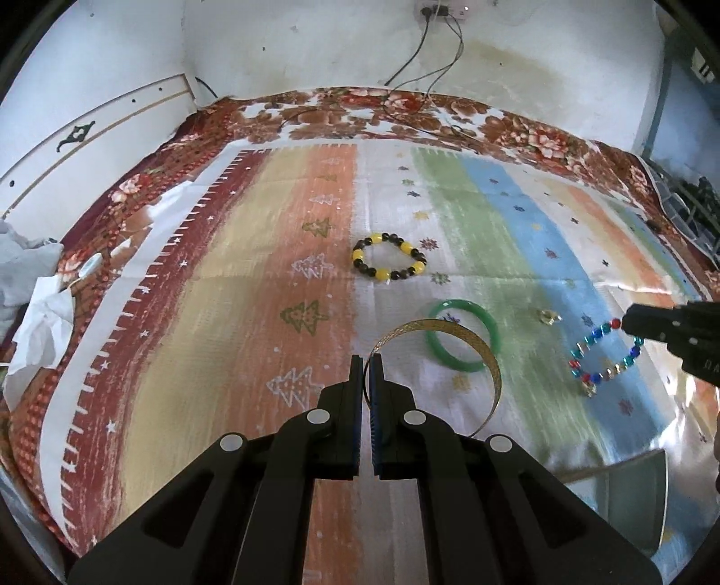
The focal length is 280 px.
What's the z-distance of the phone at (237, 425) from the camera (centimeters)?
phone not visible
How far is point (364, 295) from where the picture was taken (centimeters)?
26.2 centimetres
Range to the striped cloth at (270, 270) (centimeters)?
27.8 centimetres
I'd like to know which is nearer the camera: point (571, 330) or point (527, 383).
point (527, 383)
